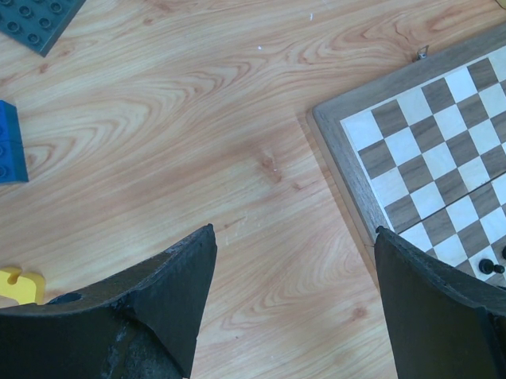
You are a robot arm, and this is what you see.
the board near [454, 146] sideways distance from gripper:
6.3 inches to the right
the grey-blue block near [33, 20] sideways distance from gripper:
8.6 inches to the left
